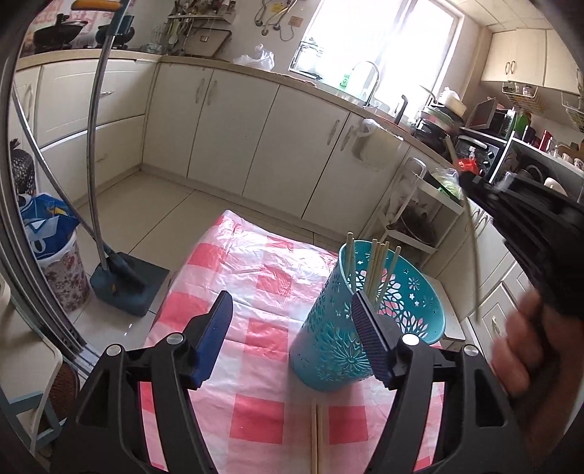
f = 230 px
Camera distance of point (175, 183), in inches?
around 49.6 in
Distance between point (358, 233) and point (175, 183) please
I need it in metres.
around 1.193 m
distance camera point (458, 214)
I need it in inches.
around 36.6 in
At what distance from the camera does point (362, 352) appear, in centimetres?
around 16.5 cm
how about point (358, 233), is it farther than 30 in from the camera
yes
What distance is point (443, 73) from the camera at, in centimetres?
around 109.3 cm
